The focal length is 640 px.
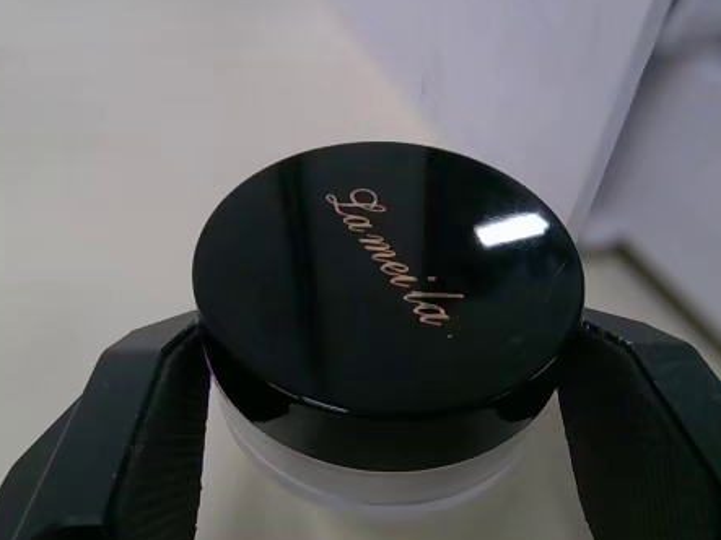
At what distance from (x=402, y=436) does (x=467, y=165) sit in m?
0.046

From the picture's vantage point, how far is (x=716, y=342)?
0.145 metres

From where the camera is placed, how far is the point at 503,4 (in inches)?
6.26

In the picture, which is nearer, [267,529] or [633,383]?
[633,383]

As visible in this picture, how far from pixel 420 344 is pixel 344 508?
0.027 m

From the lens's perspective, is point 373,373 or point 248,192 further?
point 248,192

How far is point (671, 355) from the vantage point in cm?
7.6

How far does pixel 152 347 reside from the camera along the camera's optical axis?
78 mm

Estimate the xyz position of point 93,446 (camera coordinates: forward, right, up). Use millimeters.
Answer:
(62, -27, -18)

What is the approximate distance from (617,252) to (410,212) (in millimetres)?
99

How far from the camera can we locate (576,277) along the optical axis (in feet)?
0.277

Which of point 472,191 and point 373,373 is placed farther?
point 472,191

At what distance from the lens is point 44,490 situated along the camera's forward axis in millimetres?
58

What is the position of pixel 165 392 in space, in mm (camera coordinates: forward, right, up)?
(72, -23, -14)

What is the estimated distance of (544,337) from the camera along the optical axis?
0.253 feet

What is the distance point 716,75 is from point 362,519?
110 mm

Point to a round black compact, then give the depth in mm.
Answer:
(386, 287), 81 mm

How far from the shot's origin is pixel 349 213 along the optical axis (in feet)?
0.296
